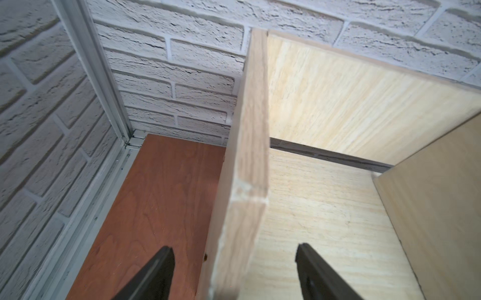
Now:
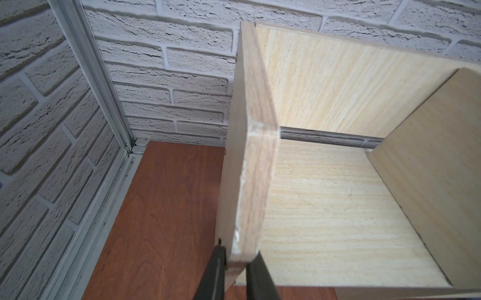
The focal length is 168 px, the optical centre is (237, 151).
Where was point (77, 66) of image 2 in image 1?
[73, 51]
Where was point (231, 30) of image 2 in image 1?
[242, 26]
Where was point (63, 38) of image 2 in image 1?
[57, 20]
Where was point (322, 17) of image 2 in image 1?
[343, 22]
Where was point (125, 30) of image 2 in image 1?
[126, 16]
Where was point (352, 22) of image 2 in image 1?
[375, 31]
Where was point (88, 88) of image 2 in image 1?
[84, 75]
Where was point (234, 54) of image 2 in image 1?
[243, 53]
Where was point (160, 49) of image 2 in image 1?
[163, 40]
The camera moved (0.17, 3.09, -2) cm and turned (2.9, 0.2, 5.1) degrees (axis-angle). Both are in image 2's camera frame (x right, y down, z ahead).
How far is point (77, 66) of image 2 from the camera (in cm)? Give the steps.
In image 1: (73, 51)
Lens distortion: small, but non-square pixels can throw off triangulation
Depth by eye ~ 34.1 cm
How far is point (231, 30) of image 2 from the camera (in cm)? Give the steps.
In image 1: (242, 26)
Lens distortion: small, but non-square pixels can throw off triangulation
Depth by eye ~ 34.0 cm
